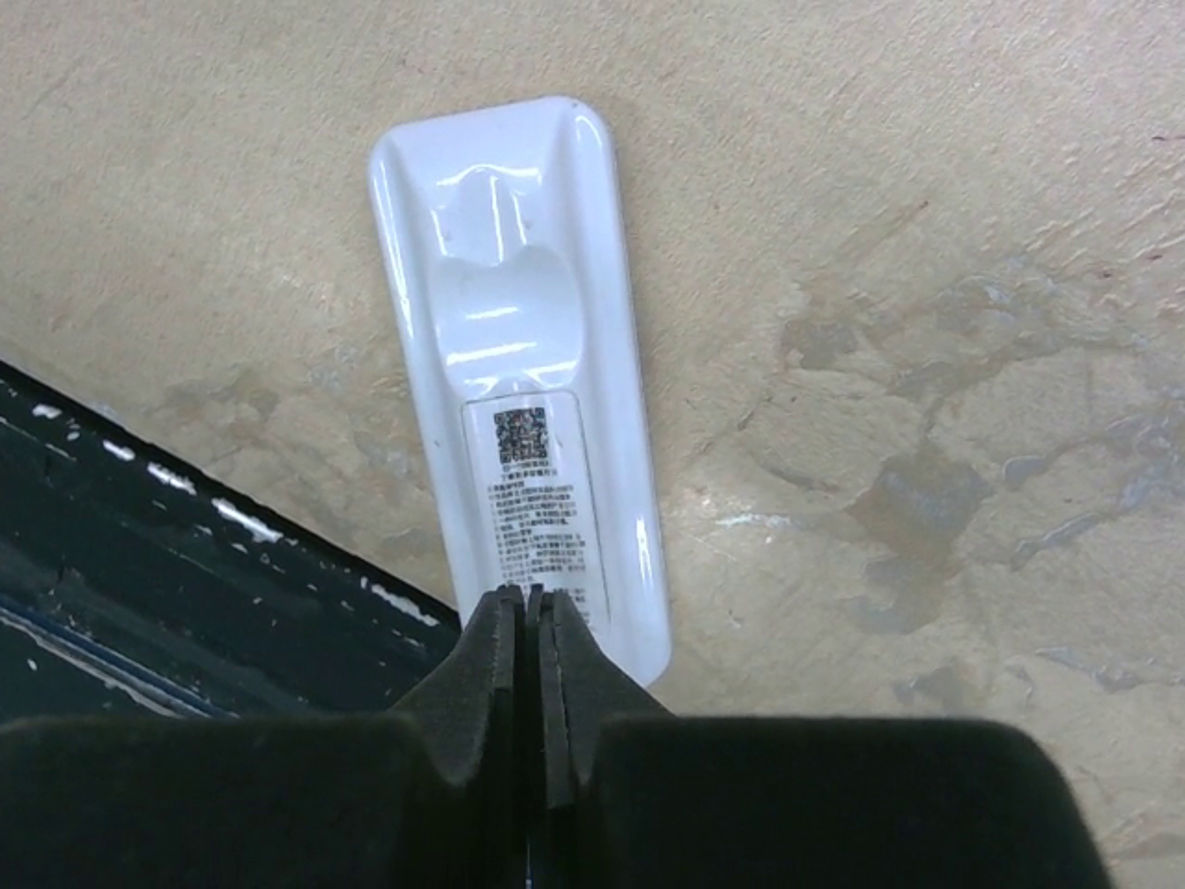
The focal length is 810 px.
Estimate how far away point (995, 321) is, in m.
0.168
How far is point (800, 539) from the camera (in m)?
0.190
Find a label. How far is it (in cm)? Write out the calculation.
Position in the image: (523, 426)
Endpoints: (489, 523), (594, 507)
Span in the image = sqrt((594 - 489)^2 + (523 - 507)^2) = 106 px
Physical span: about 2.4 cm
Distance from the camera = focal length * physical span / span in the image = 810 * 2.4 / 106 = 18.3 cm
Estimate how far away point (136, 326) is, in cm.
19.2
